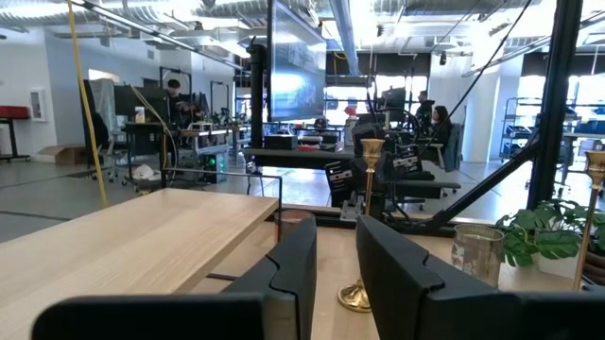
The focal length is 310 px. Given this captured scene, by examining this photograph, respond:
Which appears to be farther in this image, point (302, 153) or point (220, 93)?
point (220, 93)

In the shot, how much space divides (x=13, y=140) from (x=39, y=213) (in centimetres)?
280.5

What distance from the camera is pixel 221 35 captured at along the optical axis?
15.123 feet

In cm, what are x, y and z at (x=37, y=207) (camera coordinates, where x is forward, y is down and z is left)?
(316.6, 35.8, 280.0)

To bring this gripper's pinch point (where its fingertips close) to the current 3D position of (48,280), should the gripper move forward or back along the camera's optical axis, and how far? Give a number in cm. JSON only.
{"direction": "forward", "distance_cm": 10.8}

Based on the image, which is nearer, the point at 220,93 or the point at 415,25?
the point at 415,25

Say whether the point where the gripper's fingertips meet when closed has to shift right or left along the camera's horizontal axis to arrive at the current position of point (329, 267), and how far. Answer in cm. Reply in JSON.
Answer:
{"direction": "right", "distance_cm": 3.5}

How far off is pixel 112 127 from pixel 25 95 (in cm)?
174.4

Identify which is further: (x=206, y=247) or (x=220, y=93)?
(x=220, y=93)

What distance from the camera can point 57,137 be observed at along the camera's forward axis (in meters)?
4.836

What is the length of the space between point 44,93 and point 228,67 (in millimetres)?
2864

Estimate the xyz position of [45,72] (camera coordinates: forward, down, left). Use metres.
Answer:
(4.656, -1.553, 3.986)

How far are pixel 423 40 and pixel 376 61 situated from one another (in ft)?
2.451

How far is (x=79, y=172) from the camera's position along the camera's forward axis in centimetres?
456.9

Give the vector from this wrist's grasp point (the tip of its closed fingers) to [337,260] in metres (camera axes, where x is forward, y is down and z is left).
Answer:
(0.482, 0.149, -0.052)

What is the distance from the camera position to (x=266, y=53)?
1.107 metres

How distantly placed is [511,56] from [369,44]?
6.549 feet

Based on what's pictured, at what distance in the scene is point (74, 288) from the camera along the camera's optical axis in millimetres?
208

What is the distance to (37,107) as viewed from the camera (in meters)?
4.698

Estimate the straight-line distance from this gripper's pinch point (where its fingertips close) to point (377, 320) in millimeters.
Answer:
35

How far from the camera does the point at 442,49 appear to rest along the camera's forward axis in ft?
14.792

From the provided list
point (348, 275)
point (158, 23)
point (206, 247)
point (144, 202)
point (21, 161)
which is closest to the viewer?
point (206, 247)

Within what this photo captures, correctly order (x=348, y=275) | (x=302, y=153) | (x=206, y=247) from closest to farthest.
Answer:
(x=206, y=247), (x=348, y=275), (x=302, y=153)

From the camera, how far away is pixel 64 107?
4.841 meters

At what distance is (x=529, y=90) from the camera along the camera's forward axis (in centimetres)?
447.2

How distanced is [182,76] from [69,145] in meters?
2.211

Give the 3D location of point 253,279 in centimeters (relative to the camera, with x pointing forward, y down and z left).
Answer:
(6.3, 2.2, 1.1)
